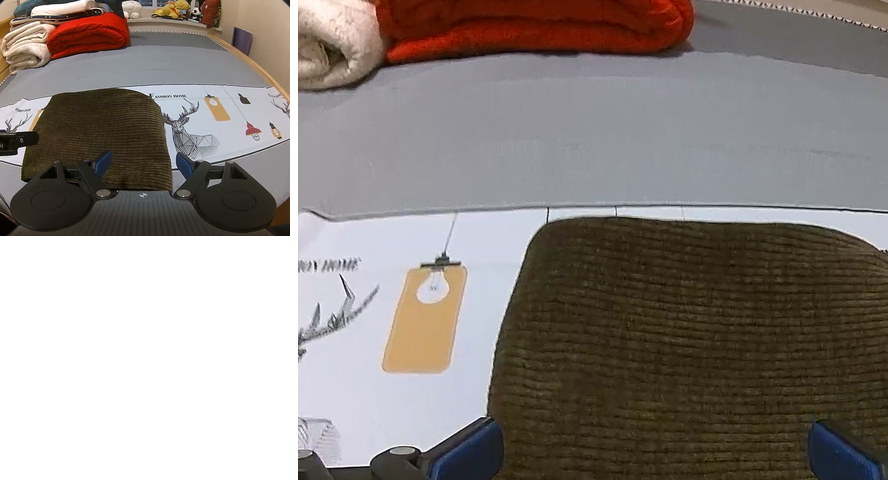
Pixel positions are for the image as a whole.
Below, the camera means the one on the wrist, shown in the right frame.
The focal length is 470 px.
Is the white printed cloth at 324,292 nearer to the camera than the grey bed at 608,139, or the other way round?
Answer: The white printed cloth
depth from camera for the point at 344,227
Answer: Approximately 46.9cm
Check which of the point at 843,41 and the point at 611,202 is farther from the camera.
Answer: The point at 843,41
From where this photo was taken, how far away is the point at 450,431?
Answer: Approximately 29.7cm
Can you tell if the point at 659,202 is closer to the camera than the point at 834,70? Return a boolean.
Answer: True
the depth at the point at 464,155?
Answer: Approximately 56.4cm
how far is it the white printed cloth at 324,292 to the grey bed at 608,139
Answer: Approximately 37.2cm
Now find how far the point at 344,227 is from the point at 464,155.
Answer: Approximately 17.0cm
